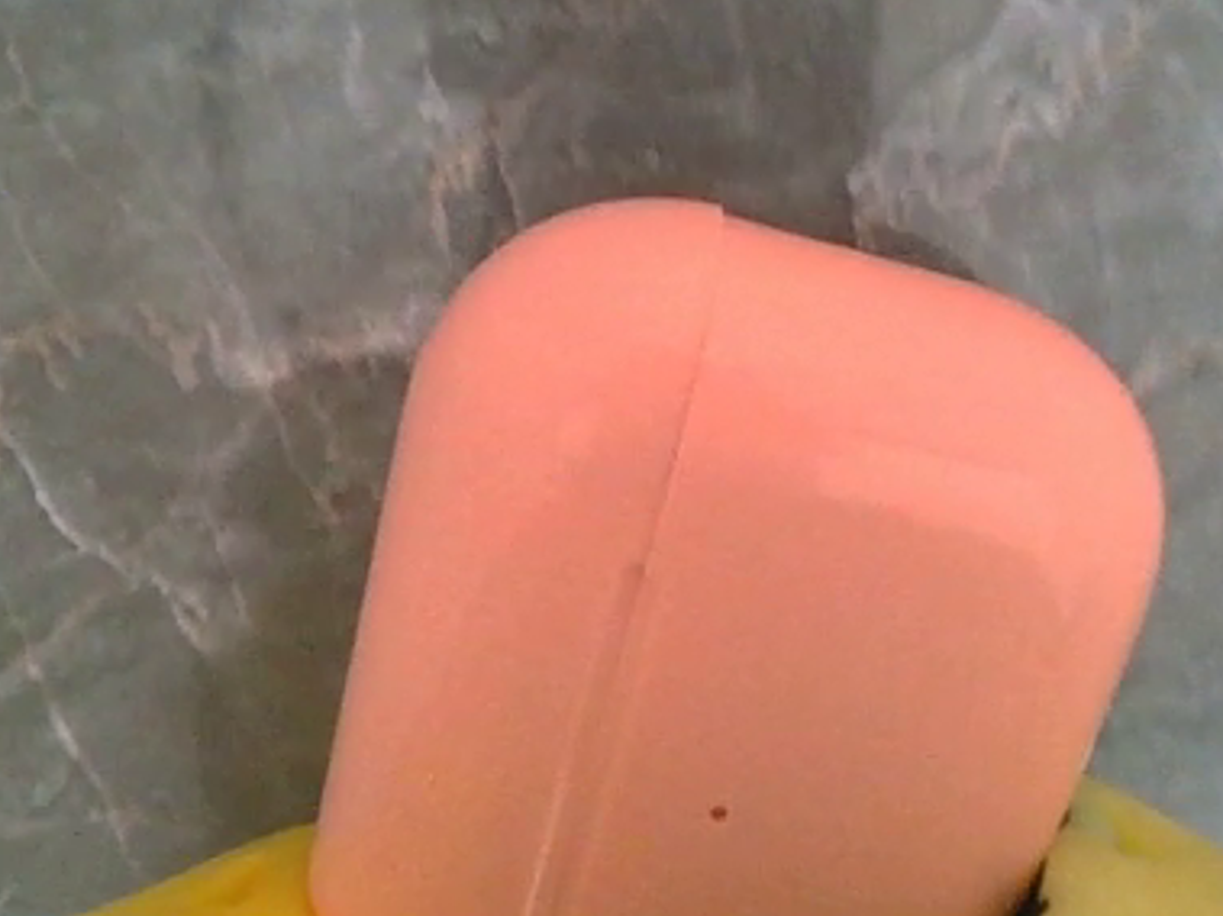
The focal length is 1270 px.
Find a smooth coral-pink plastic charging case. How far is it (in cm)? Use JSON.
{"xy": [766, 549], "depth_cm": 6.6}
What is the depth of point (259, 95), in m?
0.08
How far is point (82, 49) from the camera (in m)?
0.08
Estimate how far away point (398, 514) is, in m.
0.07
